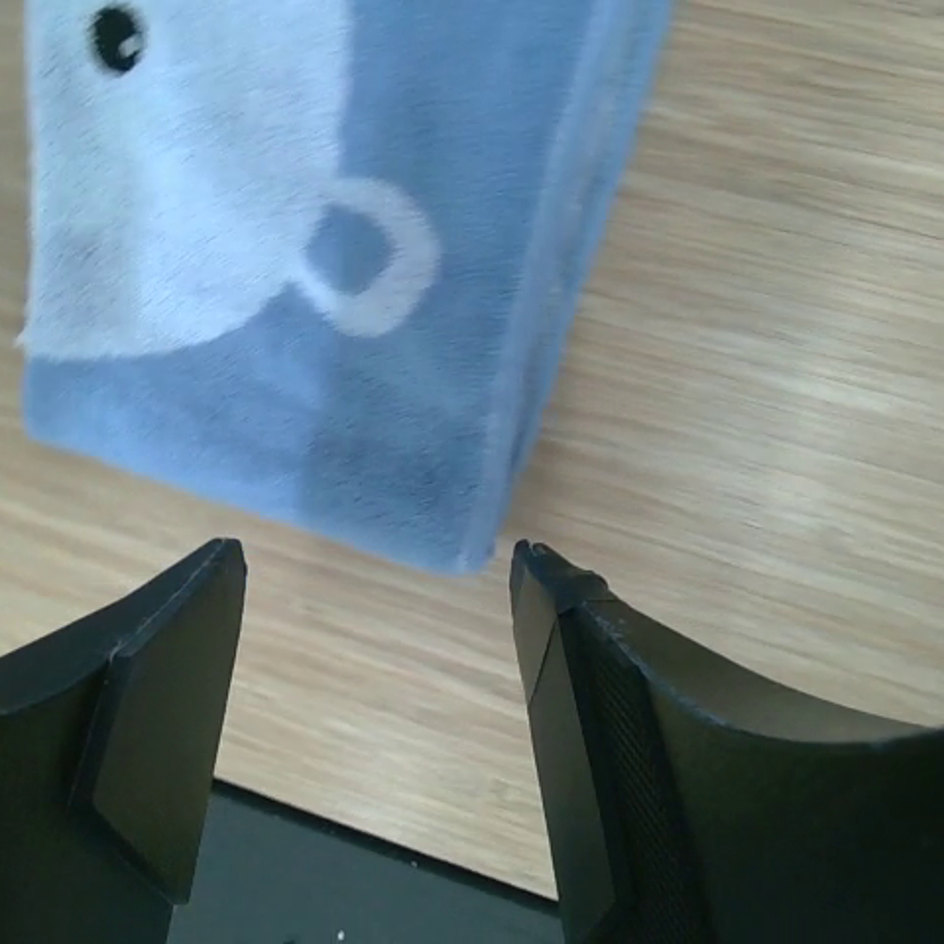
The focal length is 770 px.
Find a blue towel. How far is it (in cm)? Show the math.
Position in the image: (317, 215)
Endpoints: (29, 276), (580, 286)
Size in pixels = sqrt((580 - 29)^2 + (286 - 276)^2) = 551 px
Actual size ≈ 13.5 cm
Distance from the camera = focal length * actual size / size in pixels = 770 * 13.5 / 551 = 18.9 cm
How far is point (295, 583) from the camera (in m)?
0.22
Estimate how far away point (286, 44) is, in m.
0.17
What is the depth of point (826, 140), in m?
0.17
